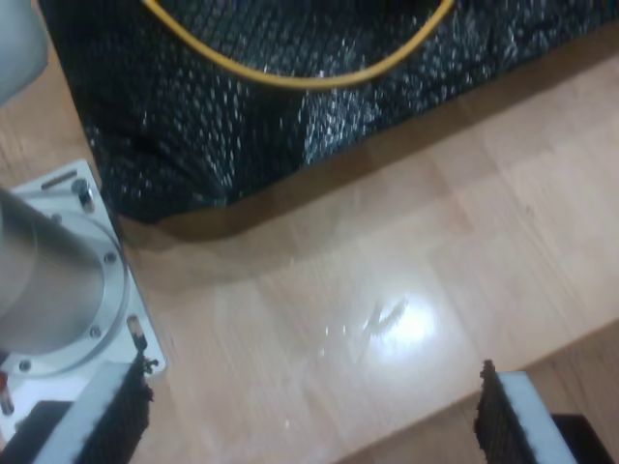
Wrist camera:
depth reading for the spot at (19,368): 432 millimetres
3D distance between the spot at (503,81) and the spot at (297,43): 194 millimetres
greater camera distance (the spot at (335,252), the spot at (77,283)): the spot at (335,252)
